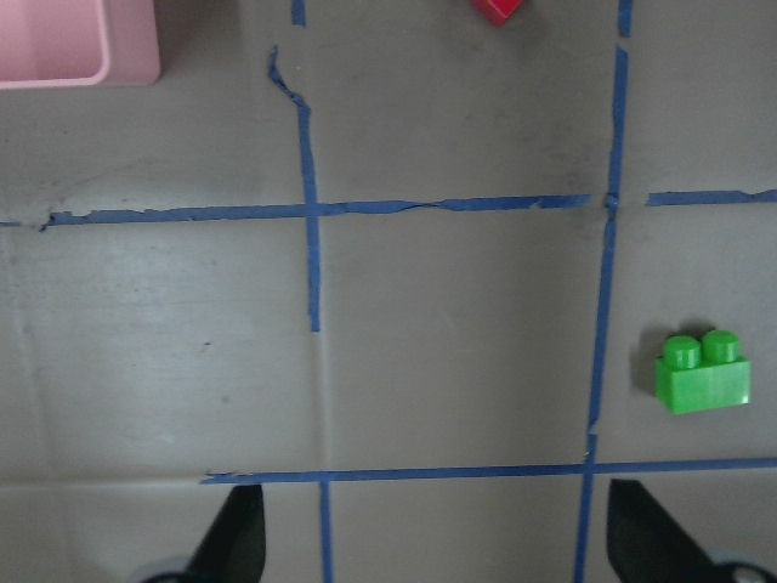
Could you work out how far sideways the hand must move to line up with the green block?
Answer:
24 centimetres right
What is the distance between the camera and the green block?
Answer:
45 centimetres
